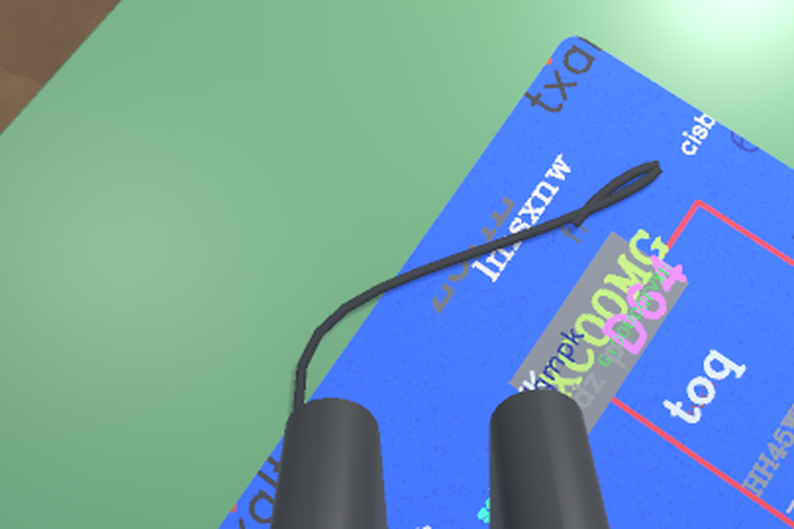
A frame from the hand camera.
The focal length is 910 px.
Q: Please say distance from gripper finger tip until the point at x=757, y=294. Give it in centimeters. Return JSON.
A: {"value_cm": 32.5}
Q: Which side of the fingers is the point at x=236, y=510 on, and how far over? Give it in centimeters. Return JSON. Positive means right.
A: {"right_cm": -7.6}
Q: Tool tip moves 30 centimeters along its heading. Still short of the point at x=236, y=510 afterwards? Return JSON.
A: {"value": false}
